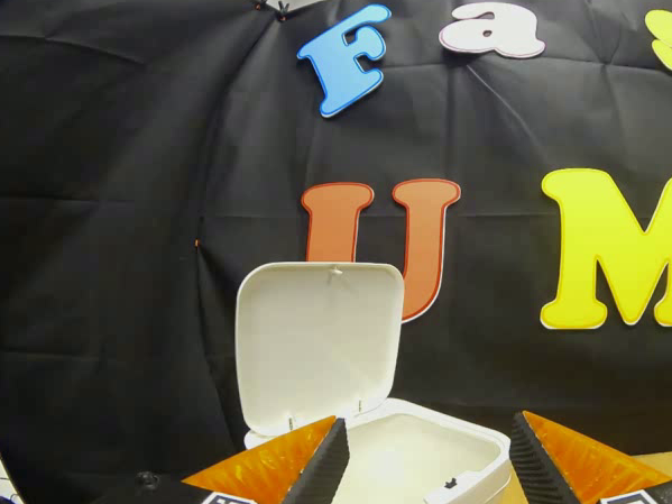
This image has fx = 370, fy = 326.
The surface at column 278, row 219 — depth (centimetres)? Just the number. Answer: 70.4
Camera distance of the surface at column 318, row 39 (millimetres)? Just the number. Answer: 802
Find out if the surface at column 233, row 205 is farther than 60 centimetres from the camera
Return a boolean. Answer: true
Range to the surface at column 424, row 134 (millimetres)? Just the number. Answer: 634
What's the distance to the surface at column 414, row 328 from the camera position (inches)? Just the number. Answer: 22.4
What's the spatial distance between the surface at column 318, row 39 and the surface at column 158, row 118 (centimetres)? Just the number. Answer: 45.7
